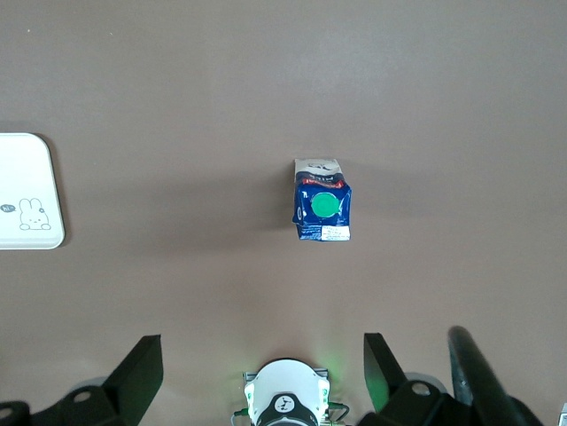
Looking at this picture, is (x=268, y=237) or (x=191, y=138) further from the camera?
(x=268, y=237)

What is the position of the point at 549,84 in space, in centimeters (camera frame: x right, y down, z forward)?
(45.5, -22.3, 58.6)

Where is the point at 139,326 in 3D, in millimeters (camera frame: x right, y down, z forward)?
(-312, 238, 727)

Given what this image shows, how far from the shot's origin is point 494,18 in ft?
1.827

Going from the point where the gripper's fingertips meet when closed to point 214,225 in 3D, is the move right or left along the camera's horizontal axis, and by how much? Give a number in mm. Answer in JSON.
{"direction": "left", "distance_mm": 126}

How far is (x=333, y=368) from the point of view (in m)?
0.756

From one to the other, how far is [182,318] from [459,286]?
1.899 feet

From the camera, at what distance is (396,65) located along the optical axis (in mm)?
579

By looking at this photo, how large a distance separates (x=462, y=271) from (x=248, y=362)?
490 mm

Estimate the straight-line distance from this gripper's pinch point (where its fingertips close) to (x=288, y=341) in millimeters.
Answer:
611

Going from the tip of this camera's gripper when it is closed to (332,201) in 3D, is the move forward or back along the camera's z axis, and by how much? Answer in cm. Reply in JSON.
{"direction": "forward", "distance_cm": 27.2}

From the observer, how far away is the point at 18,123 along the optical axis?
60.7 cm

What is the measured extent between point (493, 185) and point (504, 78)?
188 millimetres

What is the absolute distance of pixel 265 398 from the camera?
0.677 m

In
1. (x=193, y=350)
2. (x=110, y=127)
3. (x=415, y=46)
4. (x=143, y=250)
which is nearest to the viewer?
(x=415, y=46)

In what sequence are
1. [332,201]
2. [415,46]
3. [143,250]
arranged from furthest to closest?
[143,250] > [415,46] > [332,201]

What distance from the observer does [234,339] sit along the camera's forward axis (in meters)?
0.735

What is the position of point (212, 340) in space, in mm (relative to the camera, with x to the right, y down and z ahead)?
(-158, 271, 736)

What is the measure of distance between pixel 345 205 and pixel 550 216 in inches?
19.02

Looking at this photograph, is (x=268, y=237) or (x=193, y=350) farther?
(x=193, y=350)

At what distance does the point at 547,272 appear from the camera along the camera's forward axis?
2.254ft

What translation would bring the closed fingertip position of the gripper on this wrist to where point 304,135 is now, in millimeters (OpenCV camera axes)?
(44, -201, 449)

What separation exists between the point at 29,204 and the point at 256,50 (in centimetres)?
51.1

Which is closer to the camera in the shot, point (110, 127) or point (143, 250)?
point (110, 127)

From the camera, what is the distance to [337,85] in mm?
589

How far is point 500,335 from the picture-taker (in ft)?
2.398

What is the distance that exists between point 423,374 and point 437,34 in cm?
68.6
